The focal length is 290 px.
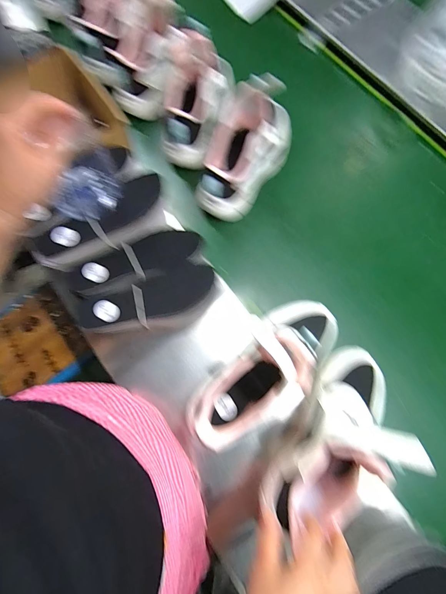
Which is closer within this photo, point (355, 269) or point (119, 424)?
point (119, 424)

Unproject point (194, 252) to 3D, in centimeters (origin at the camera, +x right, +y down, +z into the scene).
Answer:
(-4.5, -7.1, 45.7)

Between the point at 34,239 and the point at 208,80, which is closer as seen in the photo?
the point at 34,239

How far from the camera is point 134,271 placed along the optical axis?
45.0cm

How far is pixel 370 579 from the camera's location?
0.315 metres

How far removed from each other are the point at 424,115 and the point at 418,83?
0.067m

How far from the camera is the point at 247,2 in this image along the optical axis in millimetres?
944

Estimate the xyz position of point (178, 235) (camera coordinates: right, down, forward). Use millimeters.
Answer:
(-72, -100, 471)

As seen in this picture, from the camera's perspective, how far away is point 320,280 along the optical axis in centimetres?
61.6

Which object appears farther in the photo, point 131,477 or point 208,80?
point 208,80

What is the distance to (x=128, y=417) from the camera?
0.336 m

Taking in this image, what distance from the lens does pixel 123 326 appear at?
0.429 metres

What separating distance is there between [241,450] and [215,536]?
0.160 meters

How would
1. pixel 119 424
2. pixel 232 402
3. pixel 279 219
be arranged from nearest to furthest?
pixel 119 424 < pixel 232 402 < pixel 279 219

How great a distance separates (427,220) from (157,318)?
55.8 cm

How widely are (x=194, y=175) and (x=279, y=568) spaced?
60.8cm

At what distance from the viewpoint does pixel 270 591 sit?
0.246 metres

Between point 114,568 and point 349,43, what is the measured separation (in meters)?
1.014

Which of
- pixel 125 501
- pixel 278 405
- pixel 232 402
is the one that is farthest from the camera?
pixel 278 405

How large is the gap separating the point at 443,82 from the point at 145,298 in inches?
29.34

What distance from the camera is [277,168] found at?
1.897 feet

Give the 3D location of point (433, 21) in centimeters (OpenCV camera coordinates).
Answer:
(44.1, -57.7, 60.7)

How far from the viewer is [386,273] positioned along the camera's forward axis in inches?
23.19
